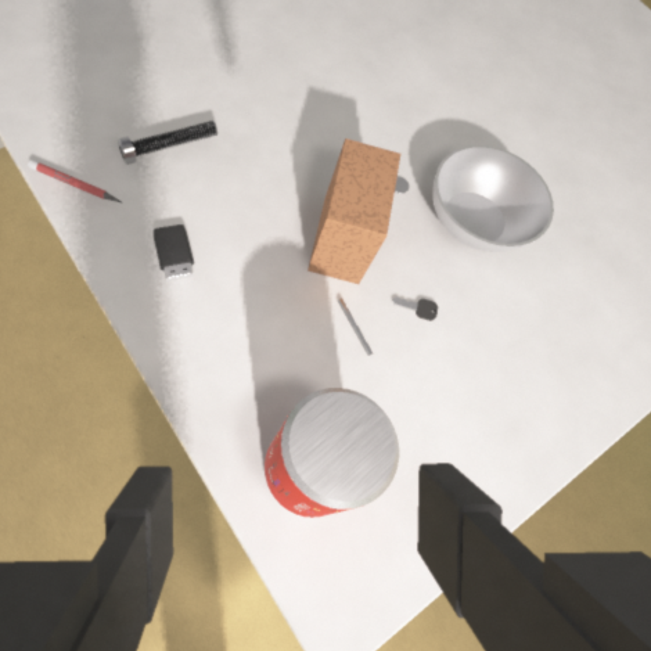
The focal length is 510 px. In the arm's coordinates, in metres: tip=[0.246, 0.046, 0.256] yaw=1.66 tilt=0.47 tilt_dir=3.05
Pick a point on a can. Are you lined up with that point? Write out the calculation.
Can: at (331, 455)
Spot straight below the gripper: (239, 532)
Error right in the image ≈ 0.049 m
Error up in the image ≈ 0.041 m
Image right, in the arm's axes = (cos(yaw), sin(yaw)) = (cos(1.66), sin(1.66)) = (-0.089, 0.996)
Image up, in the arm's axes = (-sin(yaw), cos(yaw)) = (-0.996, -0.089)
Move = error right · image right + error up · image up = 0.049 · (-0.089, 0.996) + 0.041 · (-0.996, -0.089) = (-0.045, 0.045) m
Goal = tip + move = (0.246, 0.046) + (-0.045, 0.045) = (0.201, 0.091) m
Distance to move = √((-0.045)² + 0.045²) = 0.064 m
Lined up (within 0.02 m)? 0.064 ≥ 0.02, so no
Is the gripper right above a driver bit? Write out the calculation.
Driver bit: at (355, 327)
Spot straight below the gripper: (239, 532)
Error right in the image ≈ 0.102 m
Error up in the image ≈ 0.171 m
Image right, in the arm's axes = (cos(yaw), sin(yaw)) = (cos(1.66), sin(1.66)) = (-0.089, 0.996)
Image up, in the arm's axes = (-sin(yaw), cos(yaw)) = (-0.996, -0.089)
Move = error right · image right + error up · image up = 0.102 · (-0.089, 0.996) + 0.171 · (-0.996, -0.089) = (-0.179, 0.086) m
Goal = tip + move = (0.246, 0.046) + (-0.179, 0.086) = (0.067, 0.132) m
Distance to move = √((-0.179)² + 0.086²) = 0.199 m
Lined up (within 0.02 m)? 0.199 ≥ 0.02, so no
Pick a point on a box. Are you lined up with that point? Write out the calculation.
Box: at (355, 212)
Spot straight below the gripper: (239, 532)
Error right in the image ≈ 0.085 m
Error up in the image ≈ 0.237 m
Image right, in the arm's axes = (cos(yaw), sin(yaw)) = (cos(1.66), sin(1.66)) = (-0.089, 0.996)
Image up, in the arm's axes = (-sin(yaw), cos(yaw)) = (-0.996, -0.089)
Move = error right · image right + error up · image up = 0.085 · (-0.089, 0.996) + 0.237 · (-0.996, -0.089) = (-0.244, 0.064) m
Goal = tip + move = (0.246, 0.046) + (-0.244, 0.064) = (0.002, 0.110) m
Distance to move = √((-0.244)² + 0.064²) = 0.252 m
Lined up (within 0.02 m)? 0.252 ≥ 0.02, so no
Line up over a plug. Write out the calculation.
Plug: at (173, 251)
Spot straight below the gripper: (239, 532)
Error right in the image ≈ -0.063 m
Error up in the image ≈ 0.238 m
Image right, in the arm's axes = (cos(yaw), sin(yaw)) = (cos(1.66), sin(1.66)) = (-0.089, 0.996)
Image up, in the arm's axes = (-sin(yaw), cos(yaw)) = (-0.996, -0.089)
Move = error right · image right + error up · image up = -0.063 · (-0.089, 0.996) + 0.238 · (-0.996, -0.089) = (-0.231, -0.084) m
Goal = tip + move = (0.246, 0.046) + (-0.231, -0.084) = (0.015, -0.038) m
Distance to move = √((-0.231)² + (-0.084)²) = 0.246 m
Lined up to begin with (within 0.02 m)? 0.246 ≥ 0.02, so no
